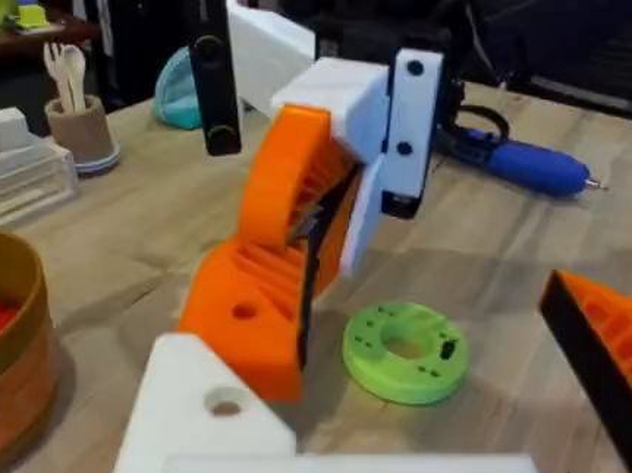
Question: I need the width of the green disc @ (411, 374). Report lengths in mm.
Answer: Approximately 87 millimeters

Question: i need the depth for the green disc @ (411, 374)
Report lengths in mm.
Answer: Approximately 357 millimeters

